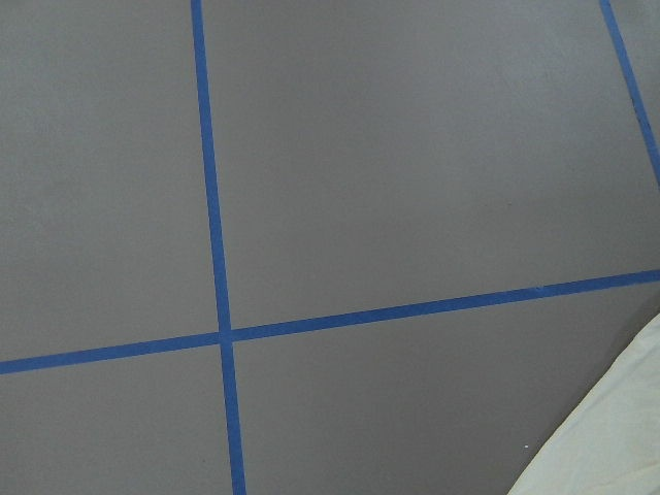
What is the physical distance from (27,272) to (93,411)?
13.0cm

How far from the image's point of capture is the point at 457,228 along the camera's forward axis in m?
0.42

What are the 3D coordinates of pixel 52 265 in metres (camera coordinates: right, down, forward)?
(-0.234, 0.013, 0.402)

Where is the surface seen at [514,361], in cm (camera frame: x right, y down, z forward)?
(15.0, 9.1, 39.1)

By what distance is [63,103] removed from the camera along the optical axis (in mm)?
437

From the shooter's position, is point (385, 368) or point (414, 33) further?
point (414, 33)

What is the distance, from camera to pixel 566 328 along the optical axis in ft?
1.30

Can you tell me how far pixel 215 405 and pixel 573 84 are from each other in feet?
1.41

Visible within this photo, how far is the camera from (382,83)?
0.45m

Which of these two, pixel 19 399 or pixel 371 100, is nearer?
pixel 19 399

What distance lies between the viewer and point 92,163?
423mm

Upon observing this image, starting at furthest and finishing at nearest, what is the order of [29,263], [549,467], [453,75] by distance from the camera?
[453,75] → [29,263] → [549,467]

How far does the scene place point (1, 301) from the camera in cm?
39.3

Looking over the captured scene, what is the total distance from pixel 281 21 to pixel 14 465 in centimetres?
44.2

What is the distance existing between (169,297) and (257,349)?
3.33 inches

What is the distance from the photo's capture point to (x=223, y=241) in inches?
16.09

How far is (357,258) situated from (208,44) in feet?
0.81

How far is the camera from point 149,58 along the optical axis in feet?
1.47

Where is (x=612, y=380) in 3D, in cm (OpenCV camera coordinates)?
(22.6, 10.4, 38.5)

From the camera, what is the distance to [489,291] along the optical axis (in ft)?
1.32

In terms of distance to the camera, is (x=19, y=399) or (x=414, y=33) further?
(x=414, y=33)

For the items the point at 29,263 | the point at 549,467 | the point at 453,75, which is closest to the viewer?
the point at 549,467

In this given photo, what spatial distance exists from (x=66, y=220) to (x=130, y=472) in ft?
0.70
